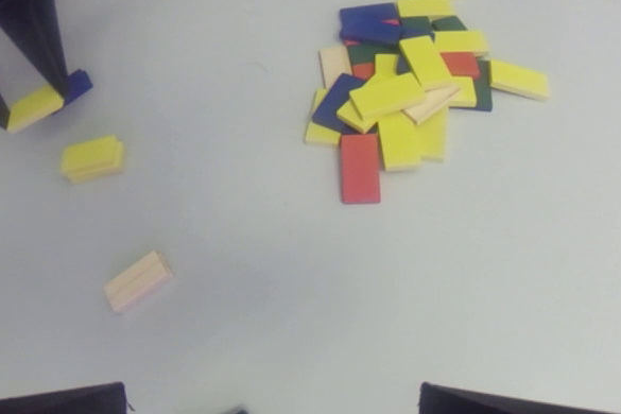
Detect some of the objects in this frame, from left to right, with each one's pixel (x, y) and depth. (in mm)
1. red block: [359, 154], 274 mm
2. red block: [463, 64], 281 mm

